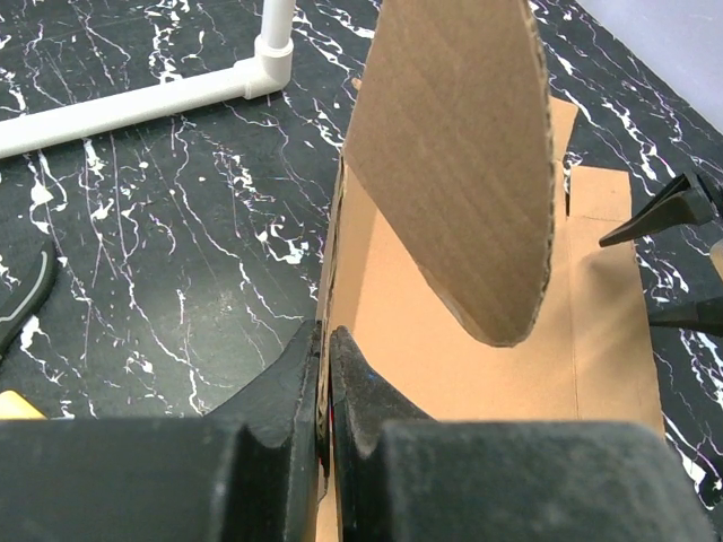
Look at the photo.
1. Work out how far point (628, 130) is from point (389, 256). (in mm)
About 365 mm.
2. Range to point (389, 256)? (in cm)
About 36.3 cm.
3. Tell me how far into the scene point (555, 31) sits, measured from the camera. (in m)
About 0.619 m.
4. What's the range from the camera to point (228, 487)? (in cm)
About 3.4 cm.
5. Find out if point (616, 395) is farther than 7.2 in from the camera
Yes.
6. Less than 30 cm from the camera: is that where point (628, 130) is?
No.
